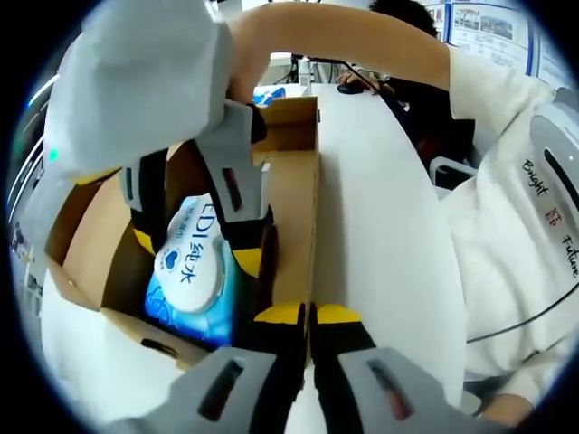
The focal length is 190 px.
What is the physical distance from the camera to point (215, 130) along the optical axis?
0.07 m

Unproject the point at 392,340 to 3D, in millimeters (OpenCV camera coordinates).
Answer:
(82, 111, 137)

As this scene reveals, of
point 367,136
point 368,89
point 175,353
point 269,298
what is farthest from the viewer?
point 368,89

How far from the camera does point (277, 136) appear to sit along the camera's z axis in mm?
265

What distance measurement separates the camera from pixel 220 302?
0.361 ft

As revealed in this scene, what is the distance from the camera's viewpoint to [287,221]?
21.1cm

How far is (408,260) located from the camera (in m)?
0.18

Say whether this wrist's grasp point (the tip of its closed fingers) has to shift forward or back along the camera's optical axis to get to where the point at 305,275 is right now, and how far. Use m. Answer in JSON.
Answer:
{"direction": "forward", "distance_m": 0.050}

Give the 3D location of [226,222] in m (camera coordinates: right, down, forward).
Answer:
(-0.045, 0.002, 0.104)

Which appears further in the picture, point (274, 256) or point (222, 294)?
point (274, 256)

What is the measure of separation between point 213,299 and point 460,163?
79.6cm

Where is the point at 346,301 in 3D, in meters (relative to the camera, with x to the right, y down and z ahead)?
(0.040, 0.076, 0.163)

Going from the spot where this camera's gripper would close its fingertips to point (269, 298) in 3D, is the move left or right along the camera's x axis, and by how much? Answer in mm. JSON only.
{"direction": "left", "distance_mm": 29}

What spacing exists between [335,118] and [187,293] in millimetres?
408

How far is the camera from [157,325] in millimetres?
99

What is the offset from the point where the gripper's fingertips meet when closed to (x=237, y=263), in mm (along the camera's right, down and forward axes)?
(-45, -19, 5)

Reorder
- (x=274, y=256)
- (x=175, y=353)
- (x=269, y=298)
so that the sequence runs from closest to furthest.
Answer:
(x=175, y=353) < (x=269, y=298) < (x=274, y=256)

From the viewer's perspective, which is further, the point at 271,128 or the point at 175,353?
the point at 271,128

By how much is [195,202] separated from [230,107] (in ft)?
0.37

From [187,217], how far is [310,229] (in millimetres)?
124

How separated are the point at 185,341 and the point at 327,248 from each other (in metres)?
0.16

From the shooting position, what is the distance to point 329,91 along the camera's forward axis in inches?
19.87

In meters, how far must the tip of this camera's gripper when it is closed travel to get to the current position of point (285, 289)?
0.05

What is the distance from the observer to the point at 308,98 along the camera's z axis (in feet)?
0.71

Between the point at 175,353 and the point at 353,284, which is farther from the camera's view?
the point at 353,284

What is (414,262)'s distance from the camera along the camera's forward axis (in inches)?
7.10

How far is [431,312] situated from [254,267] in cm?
17.8
